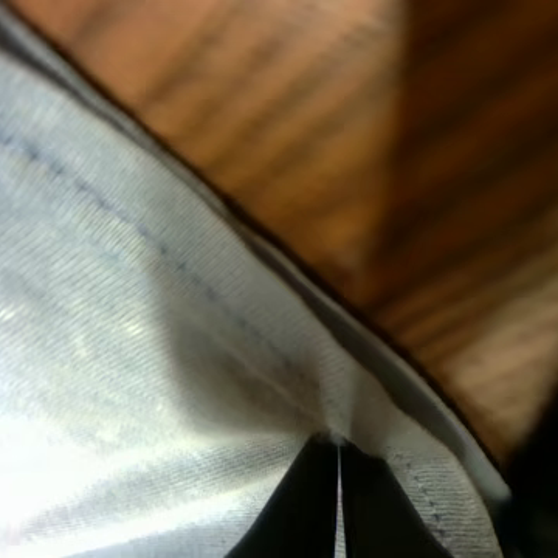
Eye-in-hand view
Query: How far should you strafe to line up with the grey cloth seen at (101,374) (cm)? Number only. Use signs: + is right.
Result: -4.2
